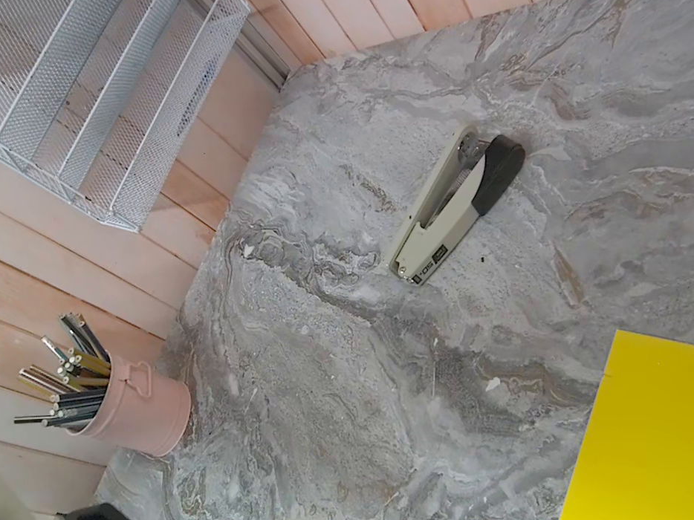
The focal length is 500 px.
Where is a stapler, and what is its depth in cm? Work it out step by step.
Pixel: (478, 166)
Edge pixels: (423, 185), (475, 221)
Apparent size = √((475 - 423)² + (221 - 185)²) = 63 px
True size ≈ 5.6 cm
Distance = focal length · true size / apparent size = 500 · 5.6 / 63 = 44.4 cm
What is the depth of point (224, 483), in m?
0.531
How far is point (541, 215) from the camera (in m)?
0.414
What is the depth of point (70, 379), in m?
0.500
